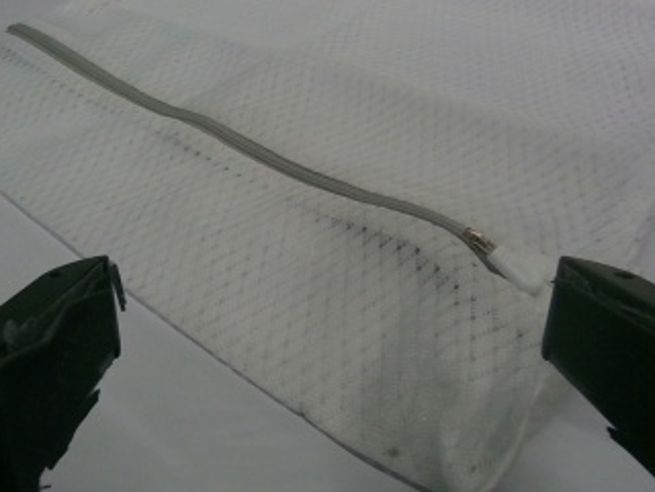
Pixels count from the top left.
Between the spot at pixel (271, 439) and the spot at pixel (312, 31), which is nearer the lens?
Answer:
spot at pixel (271, 439)
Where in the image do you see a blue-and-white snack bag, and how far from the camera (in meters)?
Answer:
Blue-and-white snack bag not found.
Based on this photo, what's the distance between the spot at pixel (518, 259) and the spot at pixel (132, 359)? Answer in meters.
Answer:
0.151
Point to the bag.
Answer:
(348, 206)
